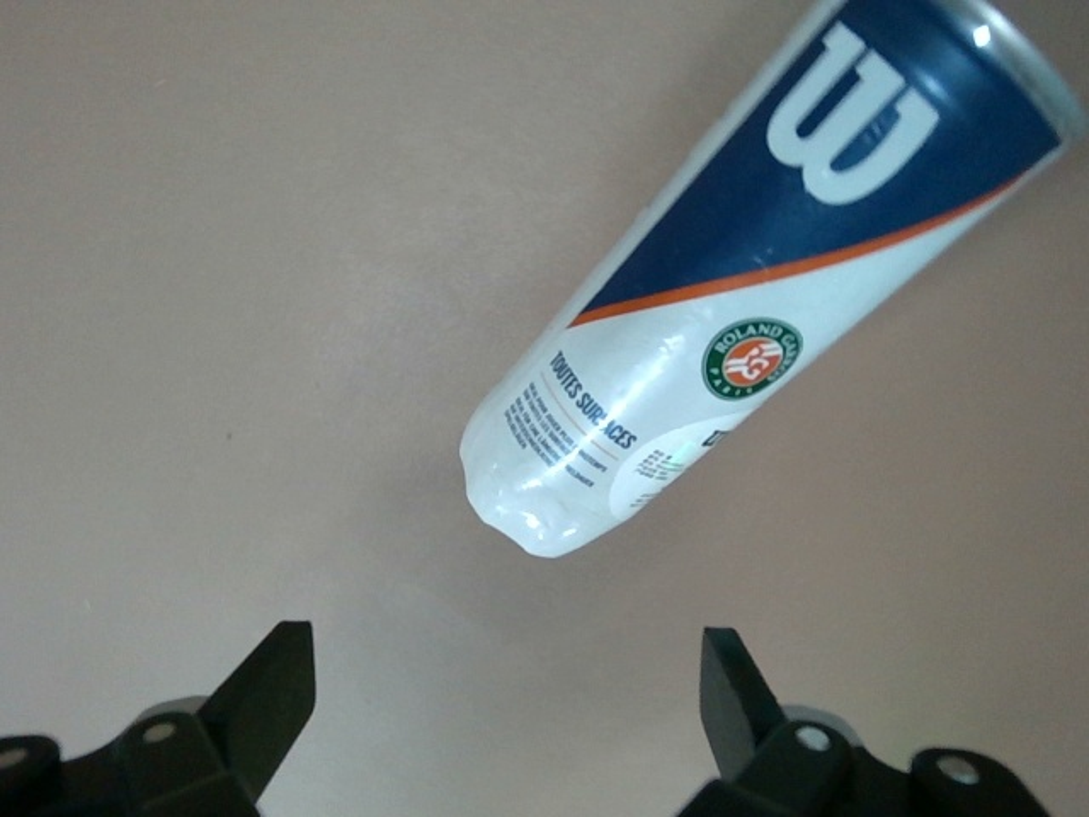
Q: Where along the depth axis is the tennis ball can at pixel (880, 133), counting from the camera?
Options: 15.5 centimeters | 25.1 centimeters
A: 15.5 centimeters
